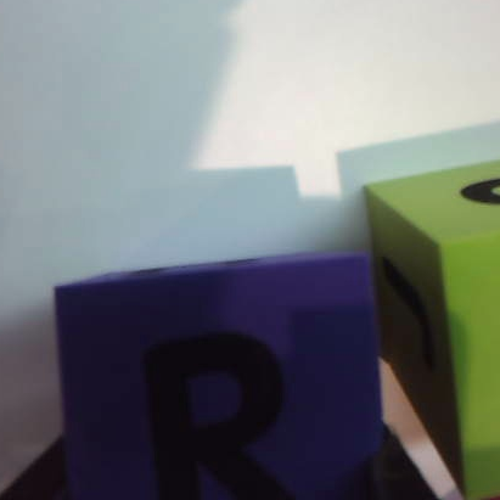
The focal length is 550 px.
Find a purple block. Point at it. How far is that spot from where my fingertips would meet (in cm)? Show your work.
Where the fingertips would meet: at (232, 431), depth ≈ 9.5 cm
Purple block: at (222, 378), depth ≈ 8.5 cm
Ahead = object depth - fingertip depth = 8.5 - 9.5 = -1.0 cm
Right of the fingertips ≈ -0.1 cm
Down from the fingertips ≈ -1.2 cm
Straight-line distance = sqrt(ahead^2 + right^2 + down^2) = sqrt((-1.0)^2 + (-0.1)^2 + (-1.2)^2) = 1.6 cm
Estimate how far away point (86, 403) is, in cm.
8.3
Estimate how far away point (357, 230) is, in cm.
14.0
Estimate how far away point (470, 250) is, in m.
0.089
